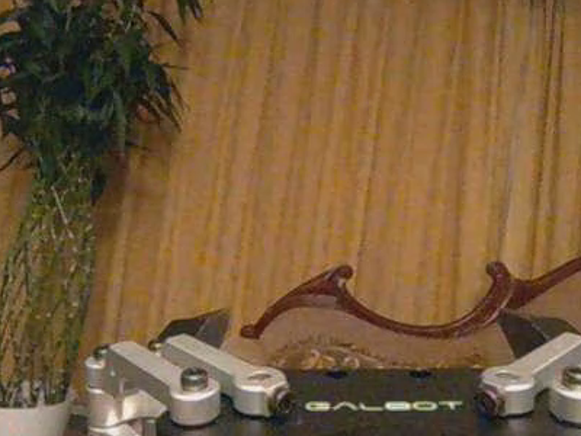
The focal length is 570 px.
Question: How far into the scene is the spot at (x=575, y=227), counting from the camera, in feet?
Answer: 8.2

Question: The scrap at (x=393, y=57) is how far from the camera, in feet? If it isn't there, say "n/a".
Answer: n/a

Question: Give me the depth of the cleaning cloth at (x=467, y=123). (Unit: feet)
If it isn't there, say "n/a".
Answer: n/a

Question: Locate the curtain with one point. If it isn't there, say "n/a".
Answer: (x=404, y=151)

